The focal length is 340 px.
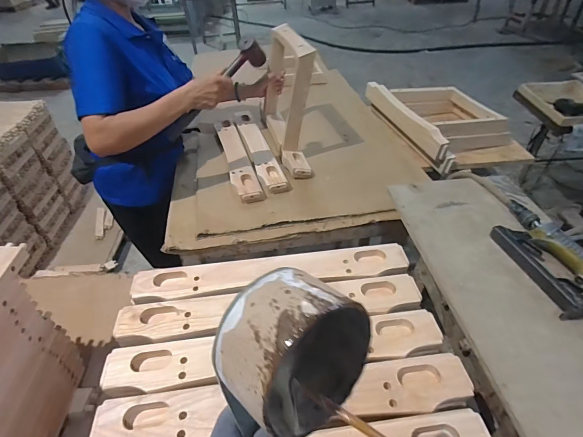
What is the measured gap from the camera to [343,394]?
210 millimetres

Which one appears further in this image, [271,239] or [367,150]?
[367,150]

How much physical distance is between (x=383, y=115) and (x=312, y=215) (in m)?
0.707

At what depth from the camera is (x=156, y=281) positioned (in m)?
0.620

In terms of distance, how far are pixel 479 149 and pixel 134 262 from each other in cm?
179.0

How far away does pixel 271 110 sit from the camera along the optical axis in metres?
1.306

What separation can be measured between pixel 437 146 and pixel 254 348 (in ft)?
3.370

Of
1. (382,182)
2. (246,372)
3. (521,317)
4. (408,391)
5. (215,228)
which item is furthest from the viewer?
(382,182)

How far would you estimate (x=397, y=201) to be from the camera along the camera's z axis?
28.03 inches

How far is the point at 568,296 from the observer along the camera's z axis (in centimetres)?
51.5

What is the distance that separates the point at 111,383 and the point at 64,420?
0.272m

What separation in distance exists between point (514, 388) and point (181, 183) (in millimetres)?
912

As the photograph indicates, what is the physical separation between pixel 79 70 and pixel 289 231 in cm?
62.9

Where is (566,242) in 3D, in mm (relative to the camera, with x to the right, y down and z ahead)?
(463, 40, 584)

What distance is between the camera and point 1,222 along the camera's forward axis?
1647mm

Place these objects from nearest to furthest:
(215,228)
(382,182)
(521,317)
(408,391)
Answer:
(408,391) < (521,317) < (215,228) < (382,182)

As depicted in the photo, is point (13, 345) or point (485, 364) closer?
point (485, 364)

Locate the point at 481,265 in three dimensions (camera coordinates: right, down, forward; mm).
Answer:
(320, 79, 583)

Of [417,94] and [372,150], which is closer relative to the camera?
[372,150]

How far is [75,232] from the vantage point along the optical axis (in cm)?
211.0

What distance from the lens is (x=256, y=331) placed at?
172mm

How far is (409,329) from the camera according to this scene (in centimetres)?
53.4

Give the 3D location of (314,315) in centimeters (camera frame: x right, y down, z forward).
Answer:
(1.1, 4.7, 16.7)
